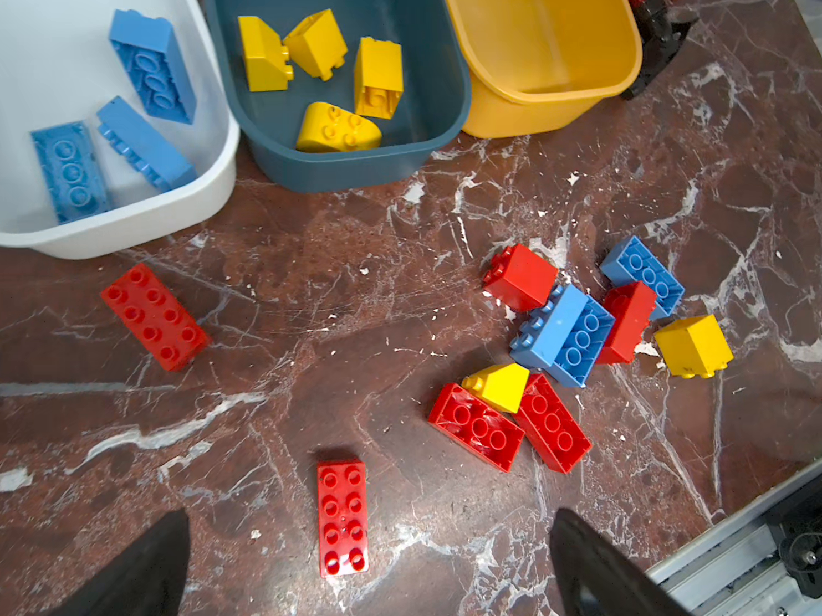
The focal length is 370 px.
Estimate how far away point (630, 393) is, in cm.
32.3
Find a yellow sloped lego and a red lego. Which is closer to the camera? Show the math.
Yellow sloped lego: at (694, 347), depth ≈ 30.7 cm
Red lego: at (147, 308), depth ≈ 24.0 cm
Depths: 24.0 < 30.7
Closer: red lego
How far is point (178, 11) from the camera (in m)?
0.249
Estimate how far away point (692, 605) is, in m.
0.302
